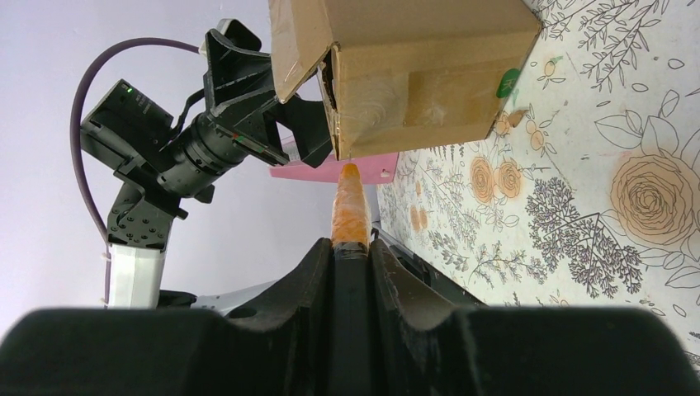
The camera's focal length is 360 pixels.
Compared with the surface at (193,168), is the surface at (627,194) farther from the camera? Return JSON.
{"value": false}
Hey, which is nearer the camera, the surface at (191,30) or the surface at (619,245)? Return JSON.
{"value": "surface at (619,245)"}
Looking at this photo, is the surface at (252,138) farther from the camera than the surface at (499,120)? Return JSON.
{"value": true}
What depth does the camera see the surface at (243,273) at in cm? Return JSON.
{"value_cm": 84.5}
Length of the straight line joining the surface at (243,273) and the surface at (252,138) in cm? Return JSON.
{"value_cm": 61.9}
